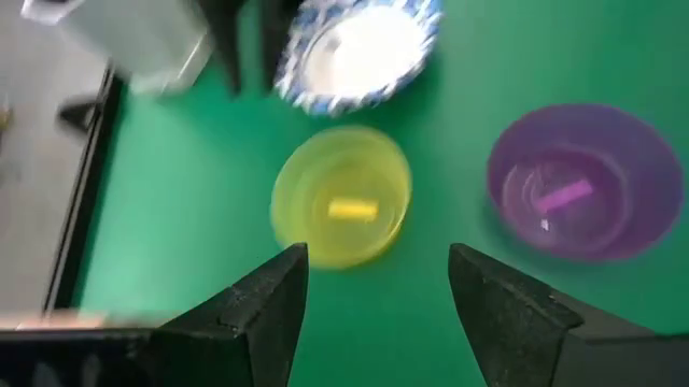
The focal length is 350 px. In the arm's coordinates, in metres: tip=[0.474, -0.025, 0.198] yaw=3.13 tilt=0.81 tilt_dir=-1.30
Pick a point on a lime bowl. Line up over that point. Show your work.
Lime bowl: pixel (338, 242)
Spot straight below the gripper: (427, 312)
Gap right in the image ≈ -0.071 m
Gap up in the image ≈ 0.061 m
Image right, in the arm's axes = (cos(yaw), sin(yaw)) = (cos(3.13), sin(3.13)) = (-1.000, 0.012)
Image up, in the arm's axes = (-sin(yaw), cos(yaw)) = (-0.012, -1.000)
Move = gap right × image right + gap up × image up = -0.071 × (-1.000, 0.012) + 0.061 × (-0.012, -1.000) = (0.070, -0.062) m
Target = tip + move = (0.474, -0.025) + (0.070, -0.062) = (0.544, -0.087) m
Length of the move = √(0.070² + (-0.062)²) = 0.094 m
Lined up before moving (within 0.02 m)? 0.094 ≥ 0.02, so no
